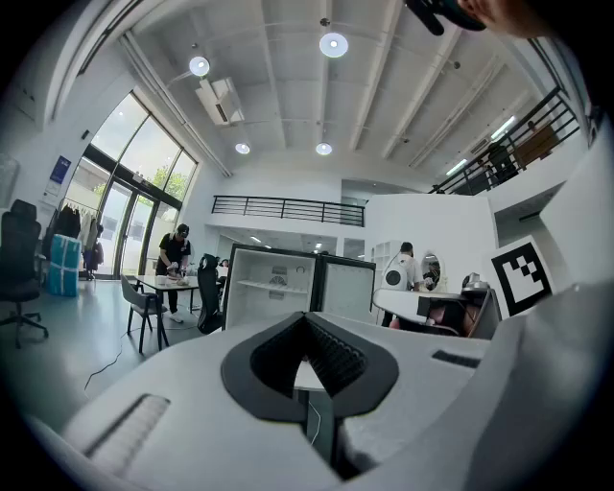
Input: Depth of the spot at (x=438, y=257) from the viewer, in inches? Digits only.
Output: 69.1
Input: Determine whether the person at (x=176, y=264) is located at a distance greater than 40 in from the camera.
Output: Yep.
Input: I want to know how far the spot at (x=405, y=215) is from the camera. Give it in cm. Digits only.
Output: 271.4
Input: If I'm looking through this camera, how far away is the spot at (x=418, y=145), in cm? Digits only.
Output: 394.9
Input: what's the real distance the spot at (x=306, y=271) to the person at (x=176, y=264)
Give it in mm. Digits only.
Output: 2108
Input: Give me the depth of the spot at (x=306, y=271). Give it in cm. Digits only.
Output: 81.5
